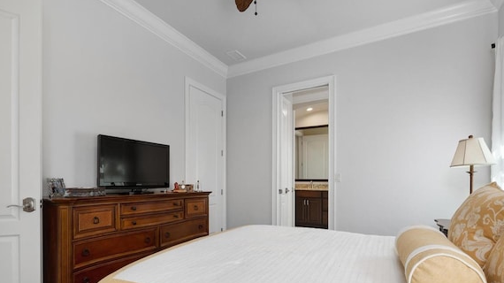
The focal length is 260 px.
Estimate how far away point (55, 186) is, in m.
1.977
